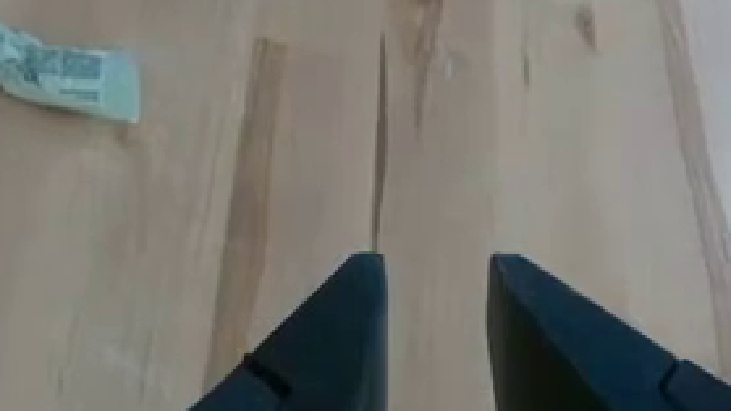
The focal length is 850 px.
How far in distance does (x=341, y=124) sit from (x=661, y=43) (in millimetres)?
148

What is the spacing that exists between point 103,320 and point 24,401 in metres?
0.027

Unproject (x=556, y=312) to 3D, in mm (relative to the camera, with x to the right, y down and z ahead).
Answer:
(20, 11, 89)

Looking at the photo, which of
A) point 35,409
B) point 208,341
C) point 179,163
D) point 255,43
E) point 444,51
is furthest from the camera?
point 444,51

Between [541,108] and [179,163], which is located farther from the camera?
[541,108]

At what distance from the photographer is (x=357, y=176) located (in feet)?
0.877

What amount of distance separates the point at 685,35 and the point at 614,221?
105 millimetres

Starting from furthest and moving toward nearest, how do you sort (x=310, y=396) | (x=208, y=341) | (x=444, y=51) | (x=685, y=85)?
(x=685, y=85)
(x=444, y=51)
(x=208, y=341)
(x=310, y=396)

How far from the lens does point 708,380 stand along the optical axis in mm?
74

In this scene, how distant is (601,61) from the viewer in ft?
1.064

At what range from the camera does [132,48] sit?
0.263 metres

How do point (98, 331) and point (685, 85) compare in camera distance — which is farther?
point (685, 85)

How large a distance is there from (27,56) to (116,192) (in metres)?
0.047

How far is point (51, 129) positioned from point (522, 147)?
0.498 feet

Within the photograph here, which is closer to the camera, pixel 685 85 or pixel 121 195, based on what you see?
pixel 121 195

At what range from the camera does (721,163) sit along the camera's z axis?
1.046 ft

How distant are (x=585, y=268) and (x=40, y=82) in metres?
0.176

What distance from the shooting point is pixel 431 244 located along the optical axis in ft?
0.867

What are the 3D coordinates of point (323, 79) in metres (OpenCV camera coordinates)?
(-0.014, -0.042, 0.280)

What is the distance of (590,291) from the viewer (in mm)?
275

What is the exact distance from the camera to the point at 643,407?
2.72 inches

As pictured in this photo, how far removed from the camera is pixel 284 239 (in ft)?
0.819

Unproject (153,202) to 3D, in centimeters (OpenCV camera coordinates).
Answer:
(-6.0, -0.1, 24.2)
